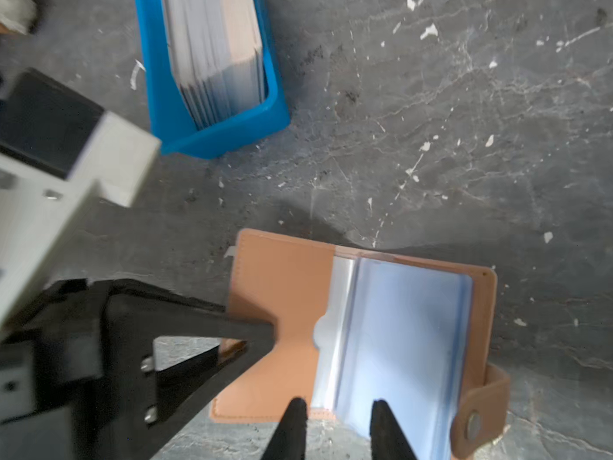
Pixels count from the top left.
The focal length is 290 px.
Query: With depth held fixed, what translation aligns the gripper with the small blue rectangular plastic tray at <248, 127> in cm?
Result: left: 5.9 cm and up: 6.5 cm
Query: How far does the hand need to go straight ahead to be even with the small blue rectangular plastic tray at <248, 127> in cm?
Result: 14.9 cm
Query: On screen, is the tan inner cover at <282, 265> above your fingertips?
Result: yes
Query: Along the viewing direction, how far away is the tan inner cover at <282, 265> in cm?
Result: 17.2 cm
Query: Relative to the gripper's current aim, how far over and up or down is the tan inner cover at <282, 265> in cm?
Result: left: 3.1 cm and up: 0.0 cm
